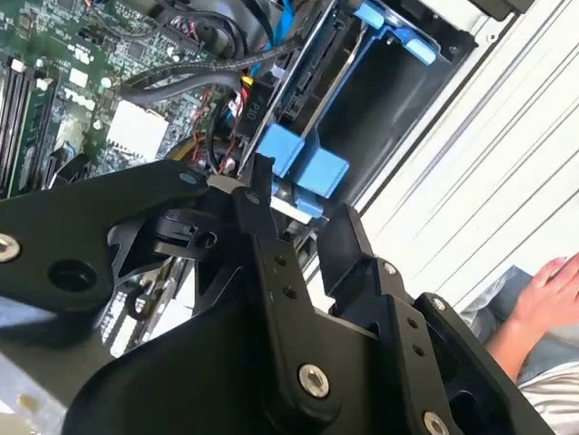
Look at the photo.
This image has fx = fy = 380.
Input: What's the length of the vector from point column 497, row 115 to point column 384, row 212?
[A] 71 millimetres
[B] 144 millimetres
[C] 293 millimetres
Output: B
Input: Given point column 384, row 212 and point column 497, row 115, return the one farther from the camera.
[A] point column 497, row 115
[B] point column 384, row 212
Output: B
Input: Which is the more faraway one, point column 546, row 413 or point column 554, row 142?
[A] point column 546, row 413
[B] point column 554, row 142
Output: A
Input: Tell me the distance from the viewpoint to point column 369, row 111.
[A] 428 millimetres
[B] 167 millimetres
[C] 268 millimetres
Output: C
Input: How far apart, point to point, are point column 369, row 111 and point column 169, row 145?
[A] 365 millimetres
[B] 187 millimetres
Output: B
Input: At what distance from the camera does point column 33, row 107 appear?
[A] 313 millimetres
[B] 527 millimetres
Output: A
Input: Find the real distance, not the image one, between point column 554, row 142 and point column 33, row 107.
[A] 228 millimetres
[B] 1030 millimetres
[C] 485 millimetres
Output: C
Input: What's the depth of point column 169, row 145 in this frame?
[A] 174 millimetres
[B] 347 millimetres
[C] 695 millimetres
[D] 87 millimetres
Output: B
